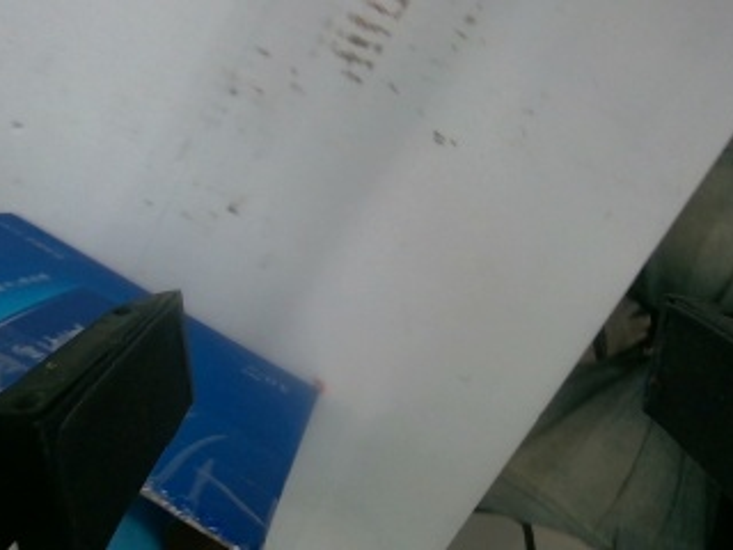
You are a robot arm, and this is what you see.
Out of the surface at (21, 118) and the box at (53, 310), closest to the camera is the box at (53, 310).
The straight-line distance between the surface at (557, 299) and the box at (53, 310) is 30.5 centimetres.
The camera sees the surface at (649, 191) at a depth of 32.7 centimetres.
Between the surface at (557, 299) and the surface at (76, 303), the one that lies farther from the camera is the surface at (557, 299).
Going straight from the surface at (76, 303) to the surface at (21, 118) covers 15.0 centimetres.
